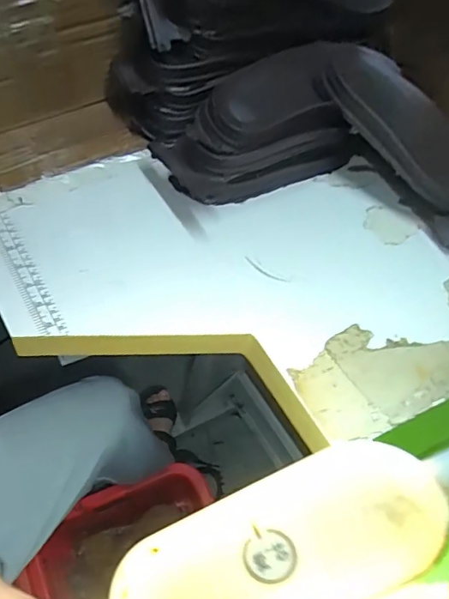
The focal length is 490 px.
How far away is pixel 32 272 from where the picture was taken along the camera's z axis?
469 mm

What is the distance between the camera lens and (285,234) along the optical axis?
22.37 inches

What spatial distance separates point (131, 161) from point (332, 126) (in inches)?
8.25

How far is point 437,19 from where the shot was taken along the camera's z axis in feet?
2.105

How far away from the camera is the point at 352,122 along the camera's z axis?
57.3cm

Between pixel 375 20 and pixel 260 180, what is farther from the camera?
pixel 375 20

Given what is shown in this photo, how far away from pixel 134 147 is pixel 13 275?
8.26 inches

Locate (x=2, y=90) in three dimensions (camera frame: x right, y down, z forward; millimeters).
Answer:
(-240, -219, 534)

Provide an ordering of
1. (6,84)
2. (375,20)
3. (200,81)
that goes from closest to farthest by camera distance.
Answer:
(6,84), (200,81), (375,20)

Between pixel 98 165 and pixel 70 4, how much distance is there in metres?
0.154

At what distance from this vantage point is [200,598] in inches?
4.11

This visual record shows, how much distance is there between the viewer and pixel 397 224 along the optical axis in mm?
594

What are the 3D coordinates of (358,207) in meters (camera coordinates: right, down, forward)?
(0.137, -0.092, 0.594)

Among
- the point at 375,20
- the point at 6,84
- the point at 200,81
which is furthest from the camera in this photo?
the point at 375,20

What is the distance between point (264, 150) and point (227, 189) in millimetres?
50

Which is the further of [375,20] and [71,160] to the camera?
[375,20]

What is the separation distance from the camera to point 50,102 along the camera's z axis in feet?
1.856

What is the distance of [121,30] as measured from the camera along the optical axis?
1.936ft

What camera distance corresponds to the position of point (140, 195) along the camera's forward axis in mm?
558

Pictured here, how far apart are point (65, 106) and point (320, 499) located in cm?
57.3

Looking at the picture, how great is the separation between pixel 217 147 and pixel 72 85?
7.57 inches

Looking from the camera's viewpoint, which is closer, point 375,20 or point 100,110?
point 100,110

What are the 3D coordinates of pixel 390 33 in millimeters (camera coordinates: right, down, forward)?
(178, -294, 672)
